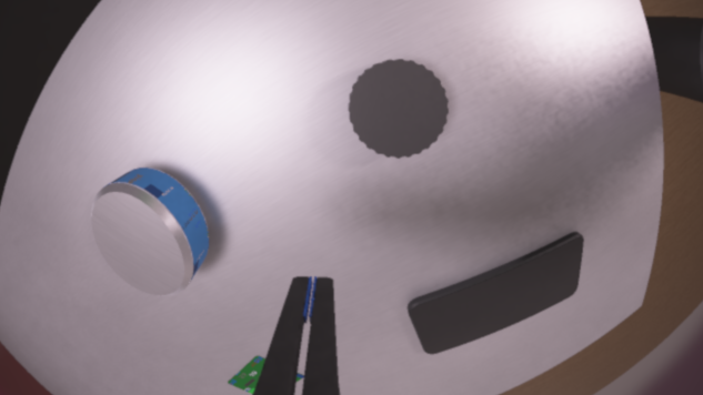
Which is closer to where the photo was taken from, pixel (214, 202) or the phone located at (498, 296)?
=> Pixel (214, 202).
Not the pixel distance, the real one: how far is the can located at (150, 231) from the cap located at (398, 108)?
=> 15.1 centimeters.
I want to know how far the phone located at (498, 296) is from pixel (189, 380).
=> 35.0 centimeters.
